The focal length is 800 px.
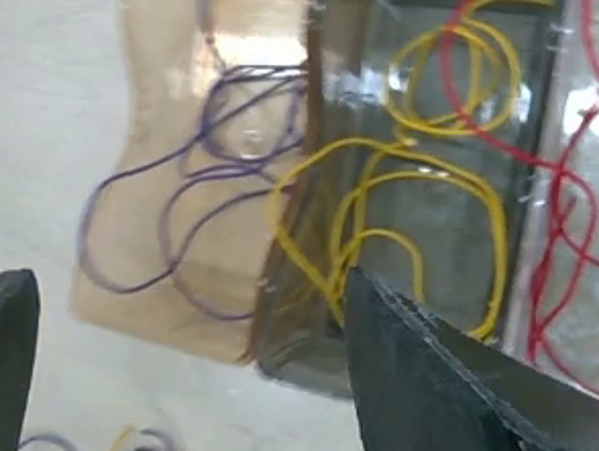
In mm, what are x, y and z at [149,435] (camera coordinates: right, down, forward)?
(-72, 100, 380)

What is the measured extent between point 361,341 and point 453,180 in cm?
20.3

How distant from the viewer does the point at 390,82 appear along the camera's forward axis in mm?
338

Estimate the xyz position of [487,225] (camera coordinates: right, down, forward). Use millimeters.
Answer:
(73, 0, 330)

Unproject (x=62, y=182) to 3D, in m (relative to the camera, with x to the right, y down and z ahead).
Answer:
(-0.120, -0.021, 0.394)

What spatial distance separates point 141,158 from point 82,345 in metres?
0.098

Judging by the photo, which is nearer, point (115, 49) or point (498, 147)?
point (498, 147)

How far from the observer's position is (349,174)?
1.118ft

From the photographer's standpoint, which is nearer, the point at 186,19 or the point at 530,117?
the point at 530,117

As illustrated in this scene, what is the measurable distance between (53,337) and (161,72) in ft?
0.472

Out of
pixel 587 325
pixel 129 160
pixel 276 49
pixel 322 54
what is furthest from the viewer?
pixel 129 160

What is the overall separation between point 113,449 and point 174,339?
65mm

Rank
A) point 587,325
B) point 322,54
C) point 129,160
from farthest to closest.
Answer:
1. point 129,160
2. point 587,325
3. point 322,54

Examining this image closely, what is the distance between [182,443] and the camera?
14.75 inches

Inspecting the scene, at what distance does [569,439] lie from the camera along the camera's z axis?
7.4cm

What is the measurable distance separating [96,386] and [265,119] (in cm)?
15.5

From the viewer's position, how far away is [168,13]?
364 millimetres

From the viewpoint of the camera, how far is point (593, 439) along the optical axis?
7.4cm

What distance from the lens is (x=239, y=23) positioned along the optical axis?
14.16 inches

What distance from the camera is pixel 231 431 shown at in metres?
0.367

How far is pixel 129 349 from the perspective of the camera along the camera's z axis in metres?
0.383

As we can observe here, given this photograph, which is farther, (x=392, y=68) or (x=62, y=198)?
(x=62, y=198)
